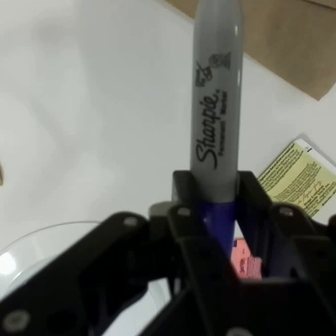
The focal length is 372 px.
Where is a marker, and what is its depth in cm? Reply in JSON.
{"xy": [215, 102], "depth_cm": 15.1}
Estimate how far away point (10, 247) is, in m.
0.30
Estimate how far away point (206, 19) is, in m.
0.15
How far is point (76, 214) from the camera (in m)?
0.29
